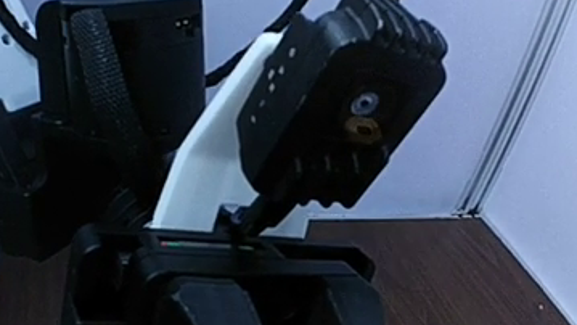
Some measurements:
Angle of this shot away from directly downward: 61°
